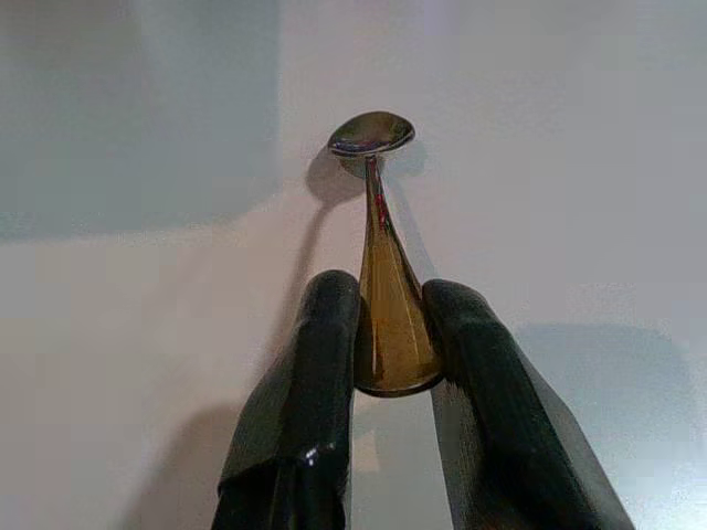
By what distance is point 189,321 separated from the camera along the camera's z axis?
0.476 feet

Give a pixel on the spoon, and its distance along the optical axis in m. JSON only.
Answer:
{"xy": [378, 244], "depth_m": 0.118}

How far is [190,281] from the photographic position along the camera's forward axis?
15.6 cm

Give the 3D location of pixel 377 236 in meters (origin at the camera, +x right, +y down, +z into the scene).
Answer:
(0.005, -0.007, 0.121)

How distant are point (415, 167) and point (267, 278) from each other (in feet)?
0.258

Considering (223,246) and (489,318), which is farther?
(223,246)

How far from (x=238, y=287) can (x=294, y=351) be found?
0.088 m

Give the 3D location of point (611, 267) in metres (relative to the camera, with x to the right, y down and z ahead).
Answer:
(0.085, 0.001, 0.150)

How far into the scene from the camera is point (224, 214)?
0.176 m

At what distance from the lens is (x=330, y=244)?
16.4cm

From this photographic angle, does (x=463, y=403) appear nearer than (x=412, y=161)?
Yes

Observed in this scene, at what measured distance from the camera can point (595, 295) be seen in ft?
0.471

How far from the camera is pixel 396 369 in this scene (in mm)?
87

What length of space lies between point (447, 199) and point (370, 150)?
0.121 ft

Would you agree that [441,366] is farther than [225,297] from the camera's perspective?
No

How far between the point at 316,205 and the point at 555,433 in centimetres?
13.1

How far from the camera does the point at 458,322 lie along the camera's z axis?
0.079 meters

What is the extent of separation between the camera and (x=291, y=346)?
0.074m
